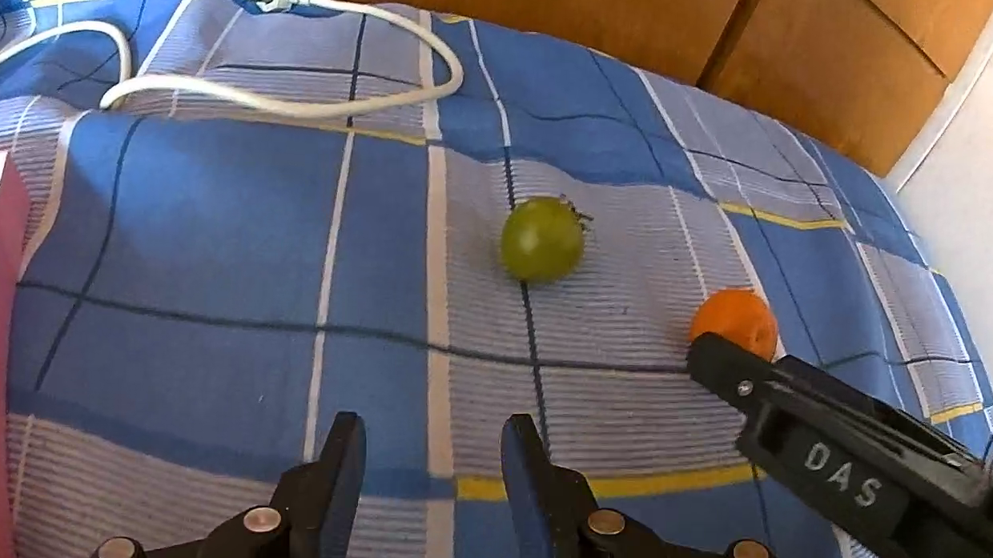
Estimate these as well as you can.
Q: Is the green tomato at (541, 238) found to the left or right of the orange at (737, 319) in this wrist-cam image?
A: left
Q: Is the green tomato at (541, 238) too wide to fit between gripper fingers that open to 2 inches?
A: no
